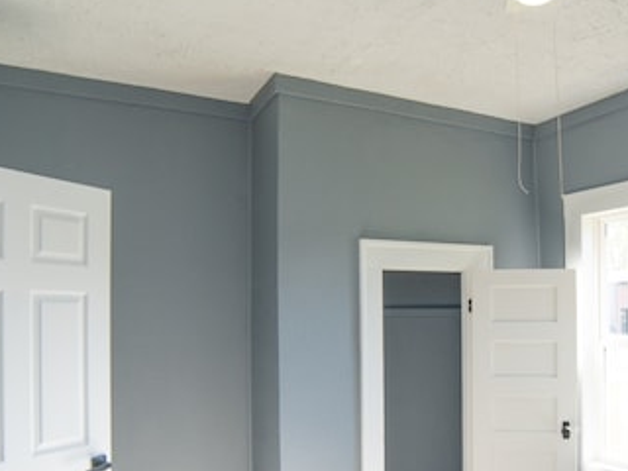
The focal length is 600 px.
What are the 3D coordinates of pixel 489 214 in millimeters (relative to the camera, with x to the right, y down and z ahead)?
(1197, -134, 3997)

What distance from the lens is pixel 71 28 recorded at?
302 centimetres

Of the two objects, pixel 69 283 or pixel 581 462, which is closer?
pixel 69 283

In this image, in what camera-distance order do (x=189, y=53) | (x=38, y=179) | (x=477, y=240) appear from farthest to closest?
(x=477, y=240) → (x=189, y=53) → (x=38, y=179)

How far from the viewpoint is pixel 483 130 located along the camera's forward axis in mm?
4067

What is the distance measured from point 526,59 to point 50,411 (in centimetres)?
281

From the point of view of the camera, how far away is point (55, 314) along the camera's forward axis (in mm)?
2607

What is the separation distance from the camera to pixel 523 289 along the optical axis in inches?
145

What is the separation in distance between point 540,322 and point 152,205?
245 centimetres

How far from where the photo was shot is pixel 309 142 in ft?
11.5

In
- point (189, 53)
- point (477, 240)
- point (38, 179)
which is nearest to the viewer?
point (38, 179)

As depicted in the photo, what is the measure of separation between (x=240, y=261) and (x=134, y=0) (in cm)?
156

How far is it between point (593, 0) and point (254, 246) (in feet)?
7.32

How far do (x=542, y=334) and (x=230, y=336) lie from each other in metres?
1.94

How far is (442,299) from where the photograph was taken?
14.3 feet

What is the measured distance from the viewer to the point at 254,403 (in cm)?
364

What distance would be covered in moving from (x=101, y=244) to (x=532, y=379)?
2.58 m

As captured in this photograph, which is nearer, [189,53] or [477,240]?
[189,53]

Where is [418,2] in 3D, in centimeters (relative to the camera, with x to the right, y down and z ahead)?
(46, -98, 266)

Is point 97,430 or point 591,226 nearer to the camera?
point 97,430

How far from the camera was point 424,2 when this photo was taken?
8.71 ft

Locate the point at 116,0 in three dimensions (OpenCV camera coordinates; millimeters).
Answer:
(-802, -963, 2759)

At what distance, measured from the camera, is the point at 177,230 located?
3.66 metres
